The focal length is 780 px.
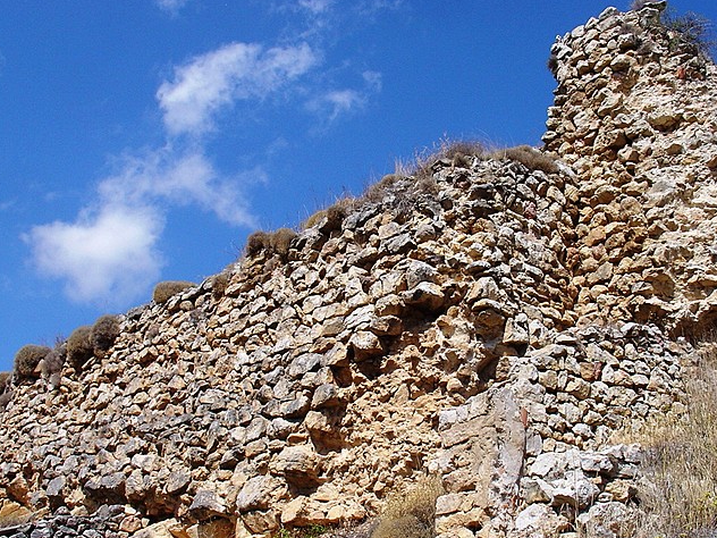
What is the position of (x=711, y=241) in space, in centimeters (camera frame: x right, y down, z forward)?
(408, -32, 891)

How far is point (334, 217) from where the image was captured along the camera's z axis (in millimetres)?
10617

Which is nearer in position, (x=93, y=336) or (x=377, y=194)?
(x=377, y=194)

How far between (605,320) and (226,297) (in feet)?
17.9

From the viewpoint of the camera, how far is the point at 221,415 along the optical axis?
1032 centimetres

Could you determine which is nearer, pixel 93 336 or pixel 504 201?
pixel 504 201

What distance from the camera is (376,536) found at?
24.4 ft

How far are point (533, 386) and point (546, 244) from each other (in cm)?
310

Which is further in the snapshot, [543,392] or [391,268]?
[391,268]

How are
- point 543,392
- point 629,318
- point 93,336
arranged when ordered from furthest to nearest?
point 93,336 → point 629,318 → point 543,392

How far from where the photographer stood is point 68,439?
12948mm

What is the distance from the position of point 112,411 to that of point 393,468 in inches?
232

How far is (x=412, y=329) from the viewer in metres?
9.01

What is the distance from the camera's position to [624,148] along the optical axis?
10.2 metres

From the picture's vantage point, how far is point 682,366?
8335mm

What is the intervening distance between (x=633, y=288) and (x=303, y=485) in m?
4.50

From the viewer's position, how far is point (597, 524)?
5518mm

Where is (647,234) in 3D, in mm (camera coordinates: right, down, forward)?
(3533, -423, 9469)

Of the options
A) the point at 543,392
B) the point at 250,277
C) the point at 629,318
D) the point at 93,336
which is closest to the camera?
the point at 543,392

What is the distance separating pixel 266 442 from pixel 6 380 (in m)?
8.59

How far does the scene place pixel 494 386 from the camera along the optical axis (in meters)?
7.69

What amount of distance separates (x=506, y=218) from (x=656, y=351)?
7.83 feet

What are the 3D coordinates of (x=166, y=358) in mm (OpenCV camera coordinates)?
(-2972, 1379, 12162)
